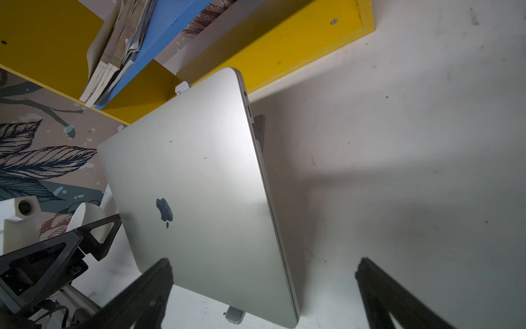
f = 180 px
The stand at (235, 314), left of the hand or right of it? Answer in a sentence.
I'd say left.

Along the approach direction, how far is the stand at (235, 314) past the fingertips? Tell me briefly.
About 5 cm along the axis.

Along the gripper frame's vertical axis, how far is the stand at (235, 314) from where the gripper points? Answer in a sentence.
Moving 14 cm down aligns it.

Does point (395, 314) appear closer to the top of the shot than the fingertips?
No.

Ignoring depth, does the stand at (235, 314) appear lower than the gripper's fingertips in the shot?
Yes.

